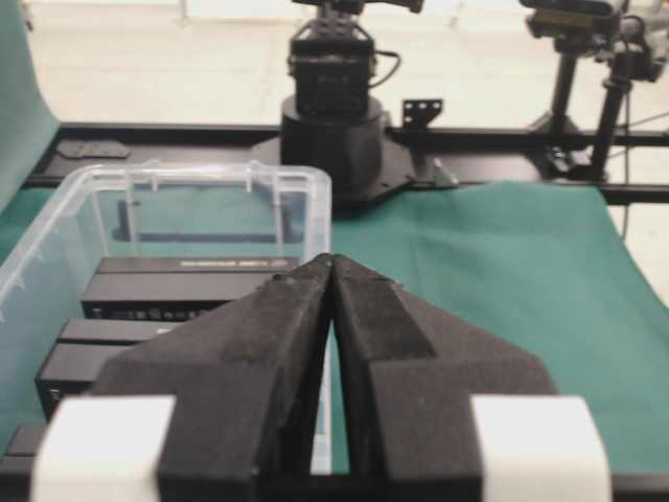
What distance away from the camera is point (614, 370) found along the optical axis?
55.9 cm

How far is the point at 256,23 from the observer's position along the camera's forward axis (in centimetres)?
408.3

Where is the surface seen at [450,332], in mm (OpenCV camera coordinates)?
(19, 13, 103)

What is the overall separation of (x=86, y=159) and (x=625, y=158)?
0.697m

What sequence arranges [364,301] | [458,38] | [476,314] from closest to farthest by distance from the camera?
[364,301] → [476,314] → [458,38]

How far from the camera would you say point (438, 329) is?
0.105m

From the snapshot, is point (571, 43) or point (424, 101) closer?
point (571, 43)

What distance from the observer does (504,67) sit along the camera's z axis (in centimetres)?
338.4

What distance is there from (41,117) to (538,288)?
59.6 centimetres

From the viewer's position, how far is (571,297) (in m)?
0.642

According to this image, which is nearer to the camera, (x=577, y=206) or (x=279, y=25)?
(x=577, y=206)

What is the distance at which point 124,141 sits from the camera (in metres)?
0.871

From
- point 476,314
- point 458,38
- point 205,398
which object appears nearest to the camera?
point 205,398

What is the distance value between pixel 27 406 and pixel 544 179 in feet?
2.105

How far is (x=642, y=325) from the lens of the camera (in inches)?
23.92

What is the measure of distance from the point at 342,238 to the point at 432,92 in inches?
98.28

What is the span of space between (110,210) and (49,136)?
33.1 centimetres

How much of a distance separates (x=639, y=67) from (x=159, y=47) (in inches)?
128.66

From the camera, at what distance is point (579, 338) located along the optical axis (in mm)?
593

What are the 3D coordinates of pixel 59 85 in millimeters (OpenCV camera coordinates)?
(-1253, -759, 3135)

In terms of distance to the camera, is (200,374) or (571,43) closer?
(200,374)

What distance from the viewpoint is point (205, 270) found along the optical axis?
19.24 inches

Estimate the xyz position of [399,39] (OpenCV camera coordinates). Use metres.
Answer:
(0.425, -1.172, 3.776)
